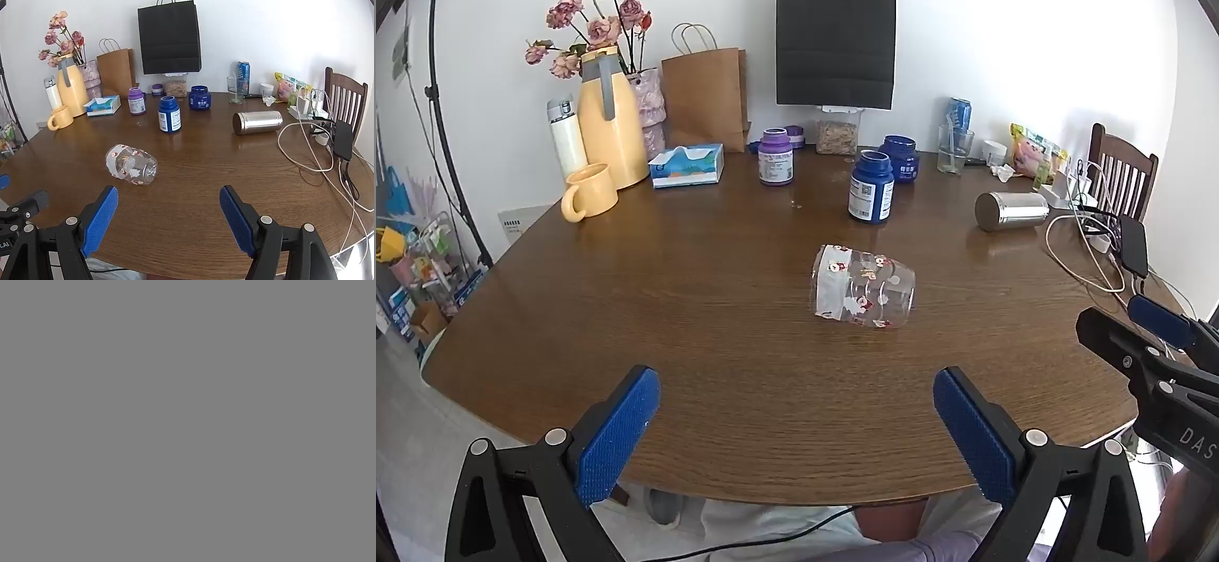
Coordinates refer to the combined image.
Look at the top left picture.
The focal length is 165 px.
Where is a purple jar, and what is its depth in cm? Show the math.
Location: (137, 101)
Edge pixels: (134, 87), (138, 115)
Apparent size = √((138 − 134)² + (115 − 87)²) = 28 px
Physical size ≈ 10.8 cm
Depth = focal length × physical size ÷ apparent size = 165 × 10.8 ÷ 28 = 63.6 cm
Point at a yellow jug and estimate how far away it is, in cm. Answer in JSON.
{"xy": [69, 92], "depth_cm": 63.6}
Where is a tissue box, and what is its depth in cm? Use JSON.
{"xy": [103, 105], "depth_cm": 63.3}
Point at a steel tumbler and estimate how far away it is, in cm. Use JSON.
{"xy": [258, 122], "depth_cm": 40.7}
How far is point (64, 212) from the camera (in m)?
0.267
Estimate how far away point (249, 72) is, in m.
0.658
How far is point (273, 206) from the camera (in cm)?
24.1
